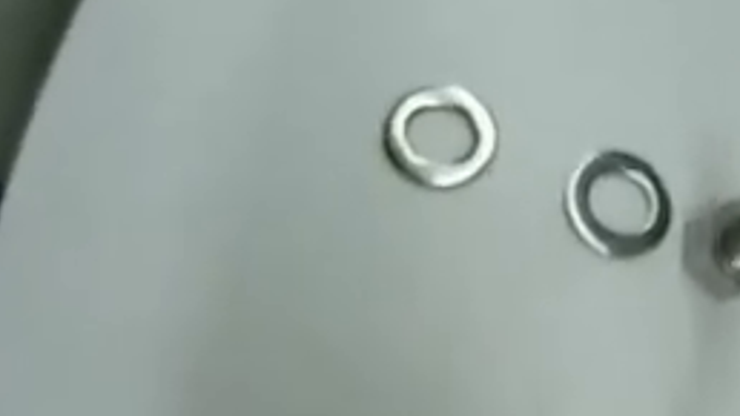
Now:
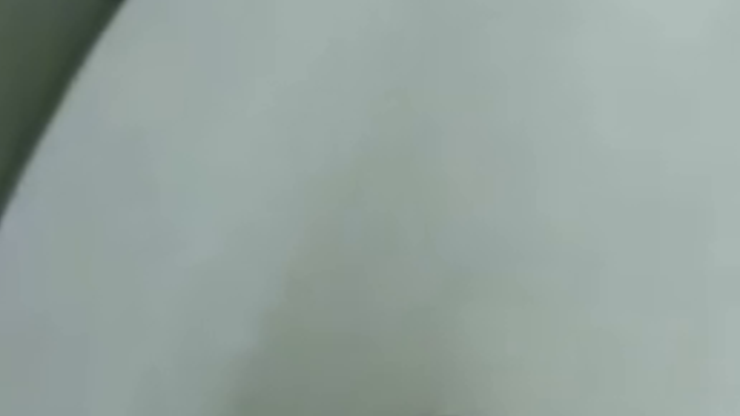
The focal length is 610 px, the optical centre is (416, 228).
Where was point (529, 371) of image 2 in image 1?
[451, 32]
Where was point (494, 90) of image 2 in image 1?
out of view
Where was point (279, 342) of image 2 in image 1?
[290, 44]
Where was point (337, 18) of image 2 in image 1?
out of view
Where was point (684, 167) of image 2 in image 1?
out of view
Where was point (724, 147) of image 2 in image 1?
out of view
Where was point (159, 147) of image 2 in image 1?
out of view
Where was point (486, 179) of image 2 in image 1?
out of view
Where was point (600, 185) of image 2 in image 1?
out of view
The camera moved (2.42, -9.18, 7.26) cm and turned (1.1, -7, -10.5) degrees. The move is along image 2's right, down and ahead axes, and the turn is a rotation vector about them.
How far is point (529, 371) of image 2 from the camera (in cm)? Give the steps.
Same point in image 1: (451, 32)
Lens distortion: too large to triangulate
Estimated depth: about 13.3 cm
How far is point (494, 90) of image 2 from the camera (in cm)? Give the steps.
Same point in image 1: out of view, so can't triangulate
Estimated depth: about 16.0 cm
